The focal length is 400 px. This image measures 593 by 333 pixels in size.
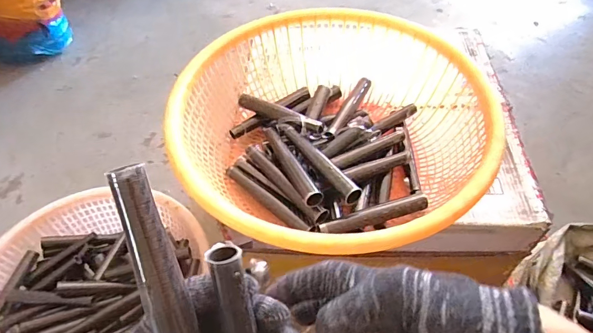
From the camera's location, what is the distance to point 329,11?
61.7 cm

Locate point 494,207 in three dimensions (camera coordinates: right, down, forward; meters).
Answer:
(0.275, 0.057, 0.546)

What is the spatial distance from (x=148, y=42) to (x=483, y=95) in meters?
1.032

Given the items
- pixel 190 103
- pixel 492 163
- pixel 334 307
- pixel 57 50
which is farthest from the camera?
pixel 57 50

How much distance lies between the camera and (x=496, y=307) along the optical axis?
207 mm

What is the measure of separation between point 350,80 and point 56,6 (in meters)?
0.969

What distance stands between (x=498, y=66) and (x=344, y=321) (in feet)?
3.672

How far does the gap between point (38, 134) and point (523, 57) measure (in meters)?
1.330

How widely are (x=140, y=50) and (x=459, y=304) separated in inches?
47.75

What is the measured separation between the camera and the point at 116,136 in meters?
1.054

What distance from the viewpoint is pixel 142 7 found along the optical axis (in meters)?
1.321

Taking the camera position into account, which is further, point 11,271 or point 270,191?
point 11,271

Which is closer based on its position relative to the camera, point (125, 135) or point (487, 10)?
point (125, 135)

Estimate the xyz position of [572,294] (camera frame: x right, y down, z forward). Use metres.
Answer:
(0.518, 0.240, 0.732)

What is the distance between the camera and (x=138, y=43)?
1.225m

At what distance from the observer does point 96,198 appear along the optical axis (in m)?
0.808

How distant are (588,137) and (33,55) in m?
1.480

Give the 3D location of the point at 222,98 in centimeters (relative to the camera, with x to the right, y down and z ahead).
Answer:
(-10.9, -10.1, 60.0)

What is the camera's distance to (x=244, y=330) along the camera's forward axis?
223 millimetres

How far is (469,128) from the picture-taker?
1.726 feet

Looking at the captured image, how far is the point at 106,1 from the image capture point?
4.450ft

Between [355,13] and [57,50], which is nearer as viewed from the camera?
[355,13]

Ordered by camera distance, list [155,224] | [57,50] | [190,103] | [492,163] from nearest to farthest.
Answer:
[155,224], [492,163], [190,103], [57,50]
